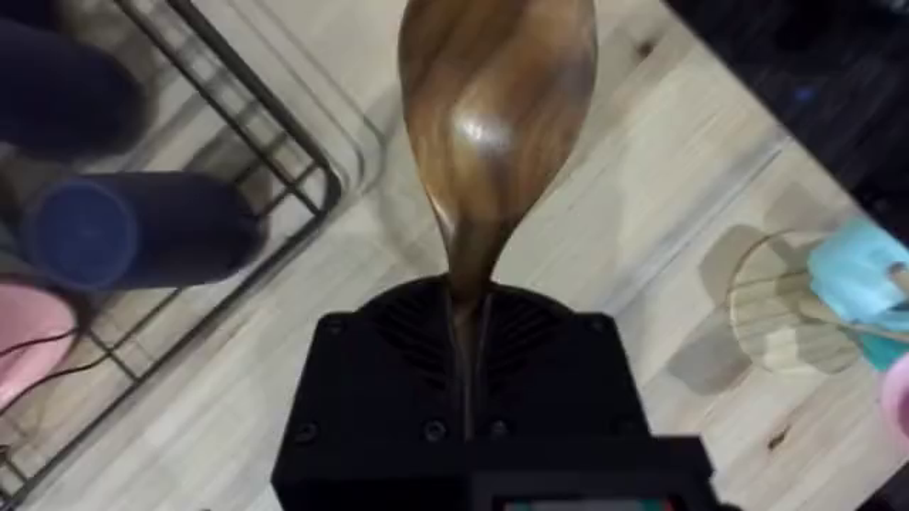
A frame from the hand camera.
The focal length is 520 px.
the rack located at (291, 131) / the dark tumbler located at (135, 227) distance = 82 mm
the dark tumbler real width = 56 mm
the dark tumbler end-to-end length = 121 mm
